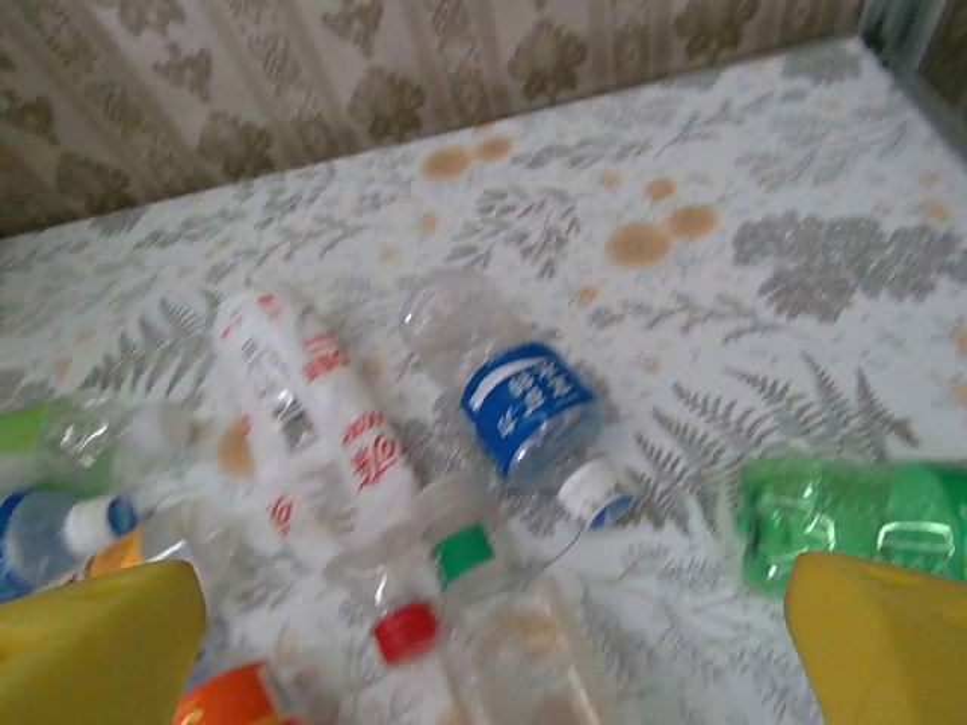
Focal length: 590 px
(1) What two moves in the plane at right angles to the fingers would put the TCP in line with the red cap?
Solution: left 38 millimetres; down 152 millimetres
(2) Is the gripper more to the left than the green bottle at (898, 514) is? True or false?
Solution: true
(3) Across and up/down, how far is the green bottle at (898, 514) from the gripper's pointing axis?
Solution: right 154 millimetres; down 73 millimetres
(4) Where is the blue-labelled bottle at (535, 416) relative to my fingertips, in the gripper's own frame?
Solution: right 22 millimetres; down 65 millimetres; forward 166 millimetres
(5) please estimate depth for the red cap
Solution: approx. 266 millimetres
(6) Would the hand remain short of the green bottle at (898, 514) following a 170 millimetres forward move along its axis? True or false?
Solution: false
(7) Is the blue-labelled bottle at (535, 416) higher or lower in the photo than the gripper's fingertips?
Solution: higher
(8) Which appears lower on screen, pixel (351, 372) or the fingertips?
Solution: the fingertips
